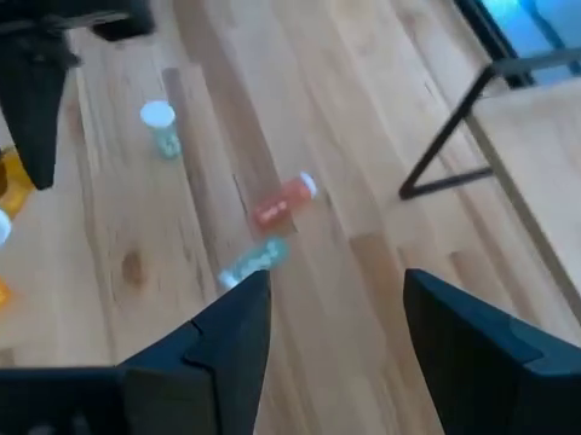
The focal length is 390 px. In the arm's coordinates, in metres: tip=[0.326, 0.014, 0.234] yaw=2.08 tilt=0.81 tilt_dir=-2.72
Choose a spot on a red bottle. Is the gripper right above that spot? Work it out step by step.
Red bottle: at (280, 207)
Spot straight below the gripper: (291, 365)
Error right in the picture: about -0.015 m
Error up in the picture: about 0.146 m
Picture right, in the arm's axes = (cos(yaw), sin(yaw)) = (cos(2.08), sin(2.08)) = (-0.487, 0.873)
Picture up, in the arm's axes = (-sin(yaw), cos(yaw)) = (-0.873, -0.487)
Move = error right * picture right + error up * picture up = -0.015 * (-0.487, 0.873) + 0.146 * (-0.873, -0.487) = (-0.120, -0.084) m
Target = tip + move = (0.326, 0.014) + (-0.120, -0.084) = (0.206, -0.070) m
Distance to move = sqrt((-0.120)^2 + (-0.084)^2) = 0.146 m
Lined up (within 0.02 m)? 0.146 >= 0.02, so no
